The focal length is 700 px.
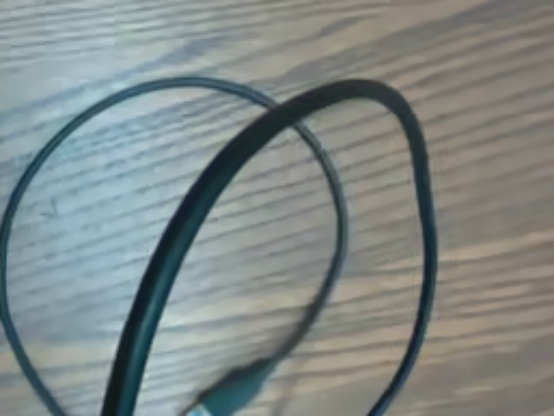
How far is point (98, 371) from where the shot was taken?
0.984 feet

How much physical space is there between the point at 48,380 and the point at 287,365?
11.2cm

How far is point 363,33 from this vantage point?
13.99 inches

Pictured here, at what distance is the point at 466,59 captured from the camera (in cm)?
37.6

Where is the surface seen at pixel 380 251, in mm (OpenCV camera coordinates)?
(47, 21, 355)

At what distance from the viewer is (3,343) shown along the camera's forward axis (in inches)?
11.20

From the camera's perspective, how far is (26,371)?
0.943 ft

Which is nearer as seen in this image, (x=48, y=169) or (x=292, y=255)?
(x=48, y=169)

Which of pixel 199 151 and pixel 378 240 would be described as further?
pixel 378 240

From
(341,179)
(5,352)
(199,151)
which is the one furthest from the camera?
(341,179)

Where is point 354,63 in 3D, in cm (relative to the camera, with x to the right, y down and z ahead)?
(3.5, -6.9, 35.3)

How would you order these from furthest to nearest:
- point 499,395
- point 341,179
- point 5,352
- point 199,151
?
1. point 499,395
2. point 341,179
3. point 199,151
4. point 5,352

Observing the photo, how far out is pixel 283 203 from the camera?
0.337 meters

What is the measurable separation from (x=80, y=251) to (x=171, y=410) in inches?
3.28

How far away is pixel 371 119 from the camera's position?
1.166 feet

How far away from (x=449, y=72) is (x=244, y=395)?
187mm

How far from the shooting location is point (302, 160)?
0.341 metres

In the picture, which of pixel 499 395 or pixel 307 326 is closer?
pixel 307 326

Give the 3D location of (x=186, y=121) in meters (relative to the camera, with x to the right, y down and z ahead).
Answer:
(-0.042, -0.039, 0.320)

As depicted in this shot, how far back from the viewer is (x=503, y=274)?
1.247 ft

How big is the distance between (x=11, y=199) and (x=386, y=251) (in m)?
0.180

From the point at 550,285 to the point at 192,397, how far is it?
19.3cm

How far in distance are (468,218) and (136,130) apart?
17.1cm
